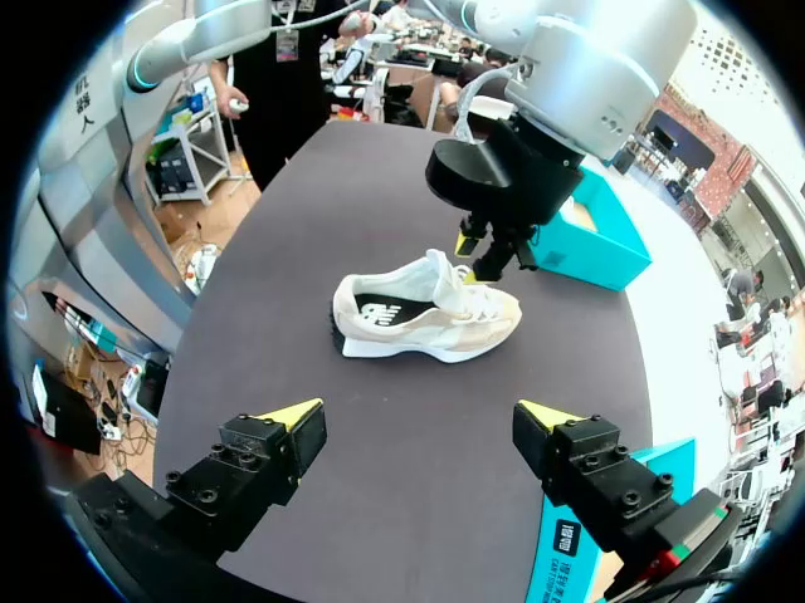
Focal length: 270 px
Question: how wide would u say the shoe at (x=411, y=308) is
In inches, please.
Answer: About 5 in.

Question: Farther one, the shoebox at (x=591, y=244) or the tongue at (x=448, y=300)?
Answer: The shoebox is deeper.

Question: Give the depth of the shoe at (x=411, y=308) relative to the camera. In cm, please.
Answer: I'd say 39 cm.

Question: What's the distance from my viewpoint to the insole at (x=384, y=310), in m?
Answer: It's 0.37 m away.

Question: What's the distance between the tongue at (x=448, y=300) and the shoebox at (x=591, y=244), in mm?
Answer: Estimated: 355 mm.

